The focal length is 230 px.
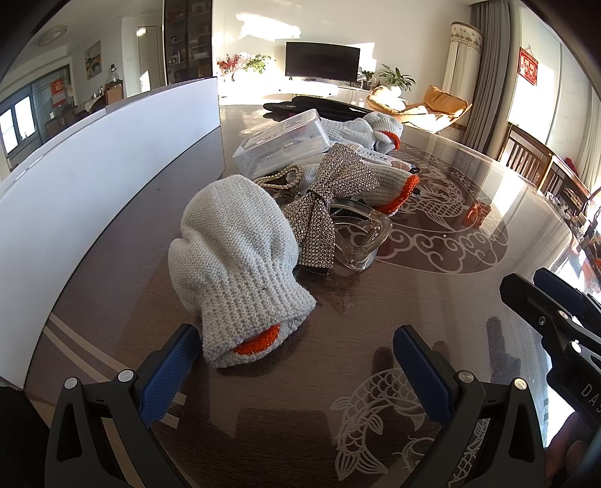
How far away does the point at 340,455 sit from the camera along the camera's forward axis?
7.6 cm

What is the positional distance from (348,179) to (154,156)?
0.24 metres

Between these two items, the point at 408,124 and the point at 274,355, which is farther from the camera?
the point at 408,124

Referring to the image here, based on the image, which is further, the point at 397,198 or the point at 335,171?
the point at 397,198

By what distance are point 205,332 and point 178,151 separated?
0.28 metres

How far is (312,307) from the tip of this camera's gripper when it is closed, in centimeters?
2.7

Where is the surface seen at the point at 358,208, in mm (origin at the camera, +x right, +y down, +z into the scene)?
(38, -31, 132)

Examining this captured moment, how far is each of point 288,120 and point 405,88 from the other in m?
2.88

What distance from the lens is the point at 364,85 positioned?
209.3cm

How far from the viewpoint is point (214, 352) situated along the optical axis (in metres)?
0.09

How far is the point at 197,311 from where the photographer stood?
0.11 m

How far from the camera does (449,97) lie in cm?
132.1

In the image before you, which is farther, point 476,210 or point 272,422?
point 476,210

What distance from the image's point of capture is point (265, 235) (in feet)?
0.33

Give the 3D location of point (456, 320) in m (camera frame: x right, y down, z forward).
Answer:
(0.110, 0.040, 0.125)

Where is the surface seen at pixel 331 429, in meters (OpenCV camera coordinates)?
(0.017, 0.078, 0.086)

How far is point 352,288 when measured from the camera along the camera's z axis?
14.0cm

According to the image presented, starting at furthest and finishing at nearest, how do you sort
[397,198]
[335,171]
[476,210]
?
1. [476,210]
2. [397,198]
3. [335,171]

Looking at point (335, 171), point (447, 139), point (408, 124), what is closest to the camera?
point (335, 171)

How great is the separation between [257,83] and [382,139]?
9.463 feet

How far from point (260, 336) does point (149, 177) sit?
0.789 ft

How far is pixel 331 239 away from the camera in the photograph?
120 mm

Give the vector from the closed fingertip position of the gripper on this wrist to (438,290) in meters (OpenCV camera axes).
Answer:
(0.102, -0.014, 0.010)

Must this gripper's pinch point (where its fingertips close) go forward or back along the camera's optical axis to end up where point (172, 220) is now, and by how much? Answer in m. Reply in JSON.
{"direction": "forward", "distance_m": 0.046}

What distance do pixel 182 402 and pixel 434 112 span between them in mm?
2296

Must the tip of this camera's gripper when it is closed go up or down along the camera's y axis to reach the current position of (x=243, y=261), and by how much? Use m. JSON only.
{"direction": "up", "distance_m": 0.035}

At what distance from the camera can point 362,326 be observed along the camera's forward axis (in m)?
0.12
